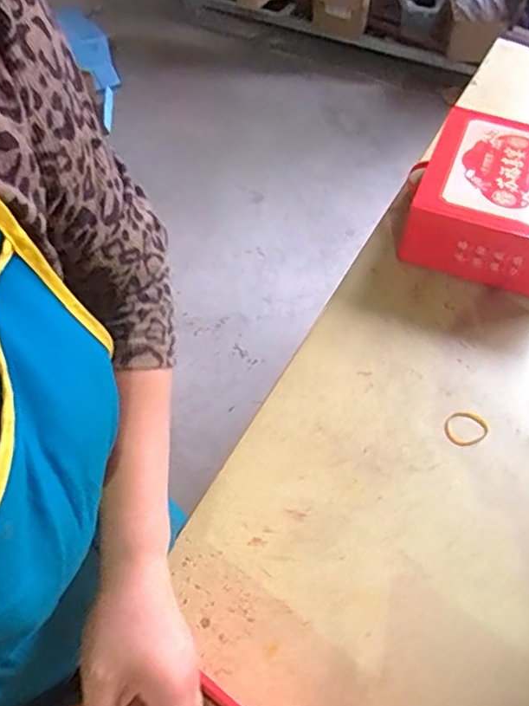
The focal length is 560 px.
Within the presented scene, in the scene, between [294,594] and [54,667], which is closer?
[54,667]

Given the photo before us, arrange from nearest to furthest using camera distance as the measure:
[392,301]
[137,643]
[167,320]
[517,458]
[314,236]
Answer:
[137,643]
[167,320]
[517,458]
[392,301]
[314,236]

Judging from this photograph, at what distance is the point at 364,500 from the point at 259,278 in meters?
1.33

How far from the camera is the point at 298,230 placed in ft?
6.85

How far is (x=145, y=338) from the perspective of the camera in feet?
1.32

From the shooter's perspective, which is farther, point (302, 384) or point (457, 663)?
point (302, 384)

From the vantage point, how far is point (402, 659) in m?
0.58

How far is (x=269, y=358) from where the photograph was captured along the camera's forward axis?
5.695 ft

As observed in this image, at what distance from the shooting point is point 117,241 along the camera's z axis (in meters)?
0.36

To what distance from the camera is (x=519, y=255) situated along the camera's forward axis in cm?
85.8

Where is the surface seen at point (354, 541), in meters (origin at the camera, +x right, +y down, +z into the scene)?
(0.109, 0.227, 0.663)

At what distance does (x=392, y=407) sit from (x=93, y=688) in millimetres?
533

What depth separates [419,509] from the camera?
2.257ft

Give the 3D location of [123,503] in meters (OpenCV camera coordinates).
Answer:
(-0.093, 0.101, 0.384)

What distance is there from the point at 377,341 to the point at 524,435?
0.829 ft

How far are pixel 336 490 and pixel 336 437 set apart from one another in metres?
0.08

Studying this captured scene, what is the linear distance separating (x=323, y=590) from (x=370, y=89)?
2.55m

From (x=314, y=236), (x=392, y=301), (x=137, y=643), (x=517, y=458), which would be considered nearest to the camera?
(x=137, y=643)

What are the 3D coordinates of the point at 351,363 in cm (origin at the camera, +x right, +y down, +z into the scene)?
(13.1, 1.6, 83.4)

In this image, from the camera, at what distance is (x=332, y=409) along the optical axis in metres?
0.78

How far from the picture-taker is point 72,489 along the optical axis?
27.8 centimetres

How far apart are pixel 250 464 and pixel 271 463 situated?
0.03m

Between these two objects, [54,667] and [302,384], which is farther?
[302,384]
